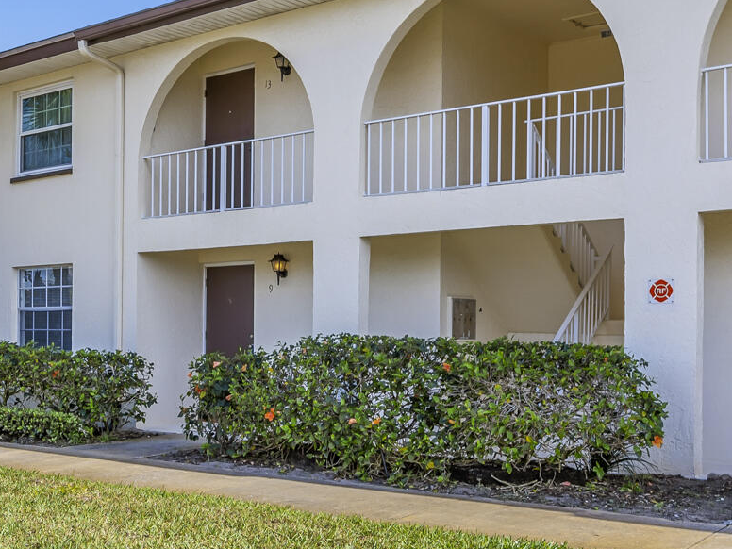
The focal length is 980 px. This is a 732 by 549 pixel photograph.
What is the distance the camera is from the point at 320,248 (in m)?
11.7

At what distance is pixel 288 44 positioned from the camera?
12.2 m

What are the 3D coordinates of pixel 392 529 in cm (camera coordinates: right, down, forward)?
(16, 187, 727)

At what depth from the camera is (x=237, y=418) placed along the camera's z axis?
35.3ft

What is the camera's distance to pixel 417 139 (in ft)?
38.5

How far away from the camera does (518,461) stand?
943 centimetres

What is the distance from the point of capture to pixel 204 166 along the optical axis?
13683 millimetres

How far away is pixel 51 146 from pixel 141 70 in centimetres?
226

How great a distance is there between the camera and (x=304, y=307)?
43.1 ft

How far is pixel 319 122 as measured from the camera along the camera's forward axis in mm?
11895

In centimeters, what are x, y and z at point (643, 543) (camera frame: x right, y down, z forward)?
(185, 187, 719)

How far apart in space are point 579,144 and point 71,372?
6.94 meters

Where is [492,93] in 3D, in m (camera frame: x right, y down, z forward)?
(1.55, -2.34, 13.35)

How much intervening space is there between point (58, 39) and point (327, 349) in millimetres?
6462

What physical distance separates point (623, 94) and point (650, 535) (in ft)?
15.5

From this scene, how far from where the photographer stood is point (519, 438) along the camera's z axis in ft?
30.2

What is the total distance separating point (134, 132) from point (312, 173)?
299 centimetres
